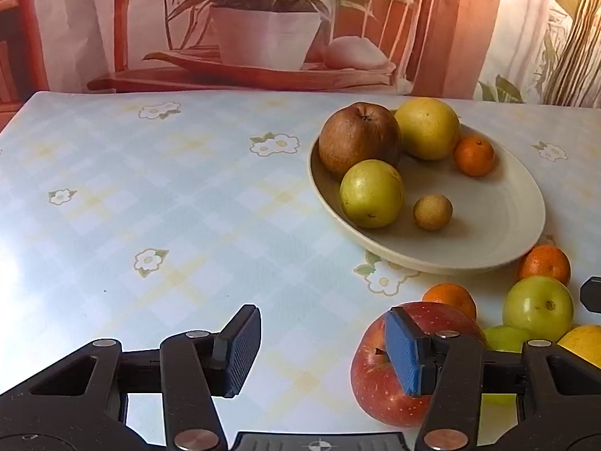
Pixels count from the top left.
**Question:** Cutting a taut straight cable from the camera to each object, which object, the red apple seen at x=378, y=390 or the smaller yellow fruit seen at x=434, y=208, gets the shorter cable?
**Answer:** the red apple

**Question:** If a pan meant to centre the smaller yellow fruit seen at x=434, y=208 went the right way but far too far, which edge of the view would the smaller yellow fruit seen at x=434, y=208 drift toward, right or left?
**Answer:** left

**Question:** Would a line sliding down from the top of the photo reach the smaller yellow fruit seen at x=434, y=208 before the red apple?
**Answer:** yes

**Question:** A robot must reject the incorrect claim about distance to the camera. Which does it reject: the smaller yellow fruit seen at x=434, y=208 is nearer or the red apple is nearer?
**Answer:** the smaller yellow fruit is nearer

